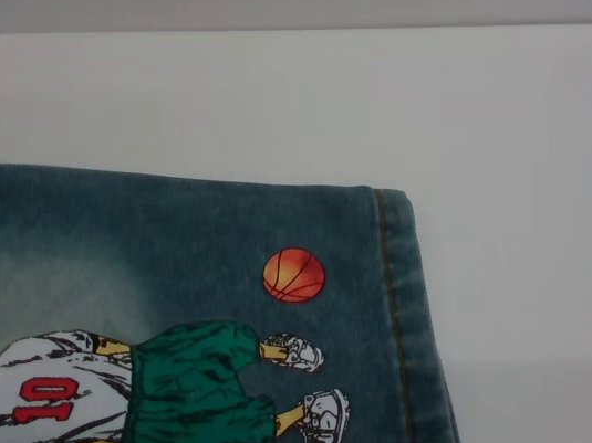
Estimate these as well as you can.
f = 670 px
Let me check the distance from pixel (3, 33) to pixel (104, 80). Measure in m.

Approx. 0.075 m

For this image, is the camera closer to pixel (425, 291) or not, when compared with pixel (3, 33)?

Yes

what depth is pixel (491, 70) at
Measure in m.

Approx. 0.383 m

Which one's nearer, pixel (222, 221) or pixel (104, 80)?

Pixel (222, 221)

What is the distance between the camera and pixel (386, 281)? Measure in m.

Approx. 0.288 m

What's the distance from my viewpoint to pixel (319, 33)? Measure in m.

Approx. 0.403 m

Work out how far pixel (425, 291) is from pixel (319, 33). Measure in m.

Approx. 0.189 m

